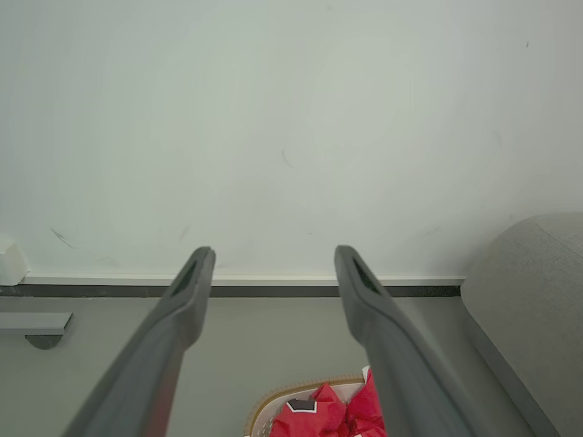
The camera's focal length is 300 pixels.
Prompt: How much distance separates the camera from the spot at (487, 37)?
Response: 53.1 cm

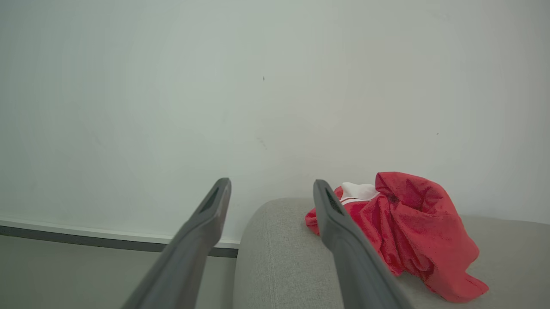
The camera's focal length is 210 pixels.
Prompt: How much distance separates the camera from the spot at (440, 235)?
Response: 26.1 cm

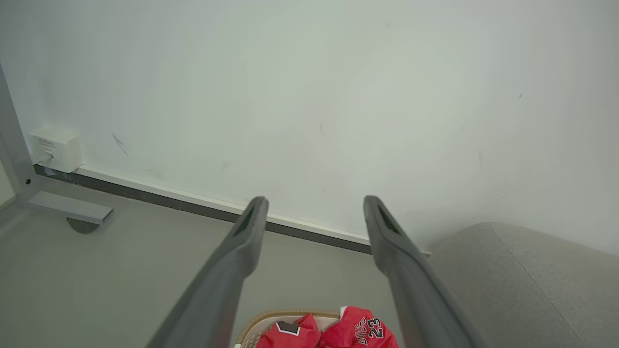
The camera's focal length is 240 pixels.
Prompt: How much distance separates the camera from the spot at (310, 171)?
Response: 64.4 cm

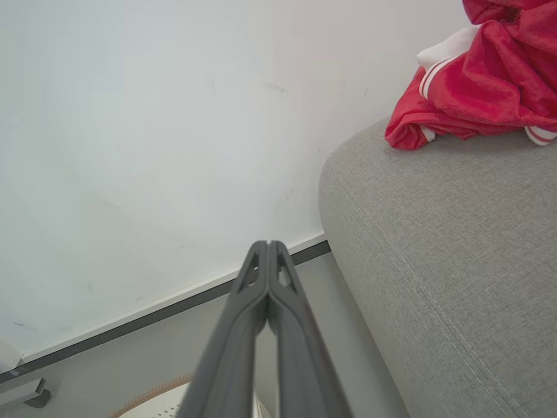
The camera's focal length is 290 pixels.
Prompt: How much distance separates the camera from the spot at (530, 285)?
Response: 17.8 cm

